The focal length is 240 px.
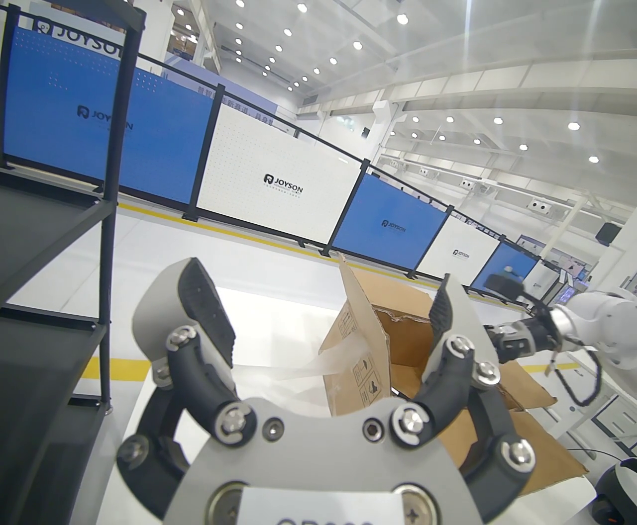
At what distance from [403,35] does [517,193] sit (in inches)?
213.55

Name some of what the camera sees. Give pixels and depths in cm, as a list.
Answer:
- box (398,347): 60.7 cm

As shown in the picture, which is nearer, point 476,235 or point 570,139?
point 476,235

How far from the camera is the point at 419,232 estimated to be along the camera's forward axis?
3287 mm

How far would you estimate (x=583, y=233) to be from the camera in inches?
235.94

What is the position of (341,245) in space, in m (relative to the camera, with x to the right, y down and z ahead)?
(0.214, -0.220, 3.023)

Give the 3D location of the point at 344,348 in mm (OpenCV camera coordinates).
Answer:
(37, 158, 440)

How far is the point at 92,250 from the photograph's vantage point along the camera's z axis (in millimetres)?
1388

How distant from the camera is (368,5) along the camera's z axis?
4.758 meters

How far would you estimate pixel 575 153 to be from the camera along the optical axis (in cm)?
570.9

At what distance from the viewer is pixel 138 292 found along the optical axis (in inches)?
50.38

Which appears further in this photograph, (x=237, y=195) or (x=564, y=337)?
(x=237, y=195)

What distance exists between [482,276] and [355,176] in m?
3.217

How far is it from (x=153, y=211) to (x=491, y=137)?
8.678 metres

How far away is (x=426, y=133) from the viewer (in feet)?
25.635

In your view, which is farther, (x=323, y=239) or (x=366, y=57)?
(x=366, y=57)

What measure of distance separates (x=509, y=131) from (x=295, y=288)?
793.8 centimetres

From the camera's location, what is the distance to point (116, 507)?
22.9 cm
